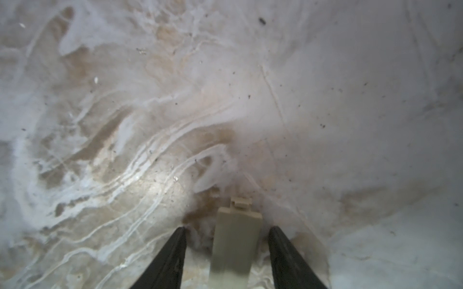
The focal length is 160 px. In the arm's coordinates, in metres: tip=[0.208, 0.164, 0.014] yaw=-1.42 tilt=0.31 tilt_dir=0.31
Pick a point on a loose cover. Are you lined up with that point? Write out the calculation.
Loose cover: pixel (235, 242)
Going straight down, the gripper lands at: (226, 235)
Gap right in the image ≈ 0.005 m
Gap up in the image ≈ -0.001 m
Image right, in the arm's axes = (cos(yaw), sin(yaw)) = (cos(-1.42), sin(-1.42)) = (0.150, -0.989)
Image up, in the arm's axes = (-sin(yaw), cos(yaw)) = (0.989, 0.150)
Move = gap right · image right + gap up · image up = 0.005 · (0.150, -0.989) + (-0.001) · (0.989, 0.150) = (0.000, -0.005) m
New position = tip + move = (0.208, 0.164) + (0.000, -0.005) = (0.208, 0.159) m
Length of the move = √(0.000² + (-0.005)²) = 0.005 m
Lined up (within 0.02 m)? 0.005 < 0.02, so yes
